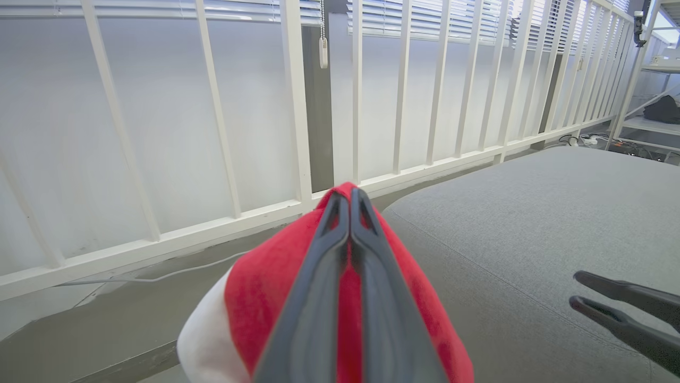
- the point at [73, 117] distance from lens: 632 millimeters
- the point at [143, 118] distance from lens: 716 millimeters
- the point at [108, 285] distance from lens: 724 millimeters
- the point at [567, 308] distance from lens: 346 millimeters
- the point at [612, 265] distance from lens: 381 millimeters
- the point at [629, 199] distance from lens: 557 millimeters
